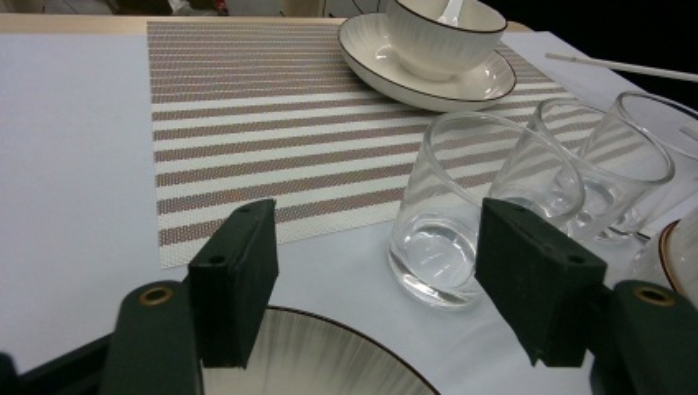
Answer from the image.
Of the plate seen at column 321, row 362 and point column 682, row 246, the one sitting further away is point column 682, row 246.
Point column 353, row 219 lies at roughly 23.1cm from the camera.
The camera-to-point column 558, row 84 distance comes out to 44.4cm.
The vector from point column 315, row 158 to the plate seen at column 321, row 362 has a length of 15.6cm.
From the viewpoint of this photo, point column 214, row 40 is 35.7cm away.
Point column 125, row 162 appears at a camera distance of 22.9cm.
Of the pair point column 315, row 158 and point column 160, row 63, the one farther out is point column 160, row 63.
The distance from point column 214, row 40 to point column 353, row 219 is 25.4cm.
